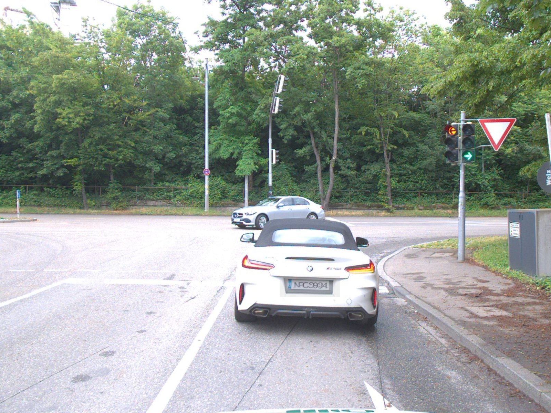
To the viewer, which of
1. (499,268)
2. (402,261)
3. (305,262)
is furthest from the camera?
(402,261)

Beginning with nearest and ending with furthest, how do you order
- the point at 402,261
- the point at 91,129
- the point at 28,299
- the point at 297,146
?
the point at 28,299 < the point at 402,261 < the point at 91,129 < the point at 297,146

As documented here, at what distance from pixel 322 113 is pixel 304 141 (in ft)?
7.74

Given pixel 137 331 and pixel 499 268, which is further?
pixel 499 268

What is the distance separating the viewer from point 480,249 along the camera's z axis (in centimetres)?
1478

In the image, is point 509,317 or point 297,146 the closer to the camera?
point 509,317

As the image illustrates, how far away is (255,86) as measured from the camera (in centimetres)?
3930

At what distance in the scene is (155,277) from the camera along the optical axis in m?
10.8

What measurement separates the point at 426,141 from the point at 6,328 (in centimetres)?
3469

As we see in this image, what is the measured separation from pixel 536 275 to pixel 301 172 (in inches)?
1315

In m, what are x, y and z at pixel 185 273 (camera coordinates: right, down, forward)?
(-1.85, 1.31, 11.48)

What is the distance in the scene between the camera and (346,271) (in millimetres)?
6428

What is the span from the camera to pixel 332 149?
4191 cm

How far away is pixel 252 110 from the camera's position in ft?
131

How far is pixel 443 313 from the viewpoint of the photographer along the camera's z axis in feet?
24.9

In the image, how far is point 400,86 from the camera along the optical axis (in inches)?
1546

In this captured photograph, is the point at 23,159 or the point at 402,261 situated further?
the point at 23,159

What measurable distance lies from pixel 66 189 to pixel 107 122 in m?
10.4

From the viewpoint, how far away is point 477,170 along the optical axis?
4022cm

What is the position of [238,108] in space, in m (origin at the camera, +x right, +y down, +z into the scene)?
(-2.59, -6.51, 38.73)

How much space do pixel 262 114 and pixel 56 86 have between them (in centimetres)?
1284

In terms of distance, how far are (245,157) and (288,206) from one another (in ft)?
44.0

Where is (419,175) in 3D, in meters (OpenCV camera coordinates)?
(10.28, -2.13, 39.33)
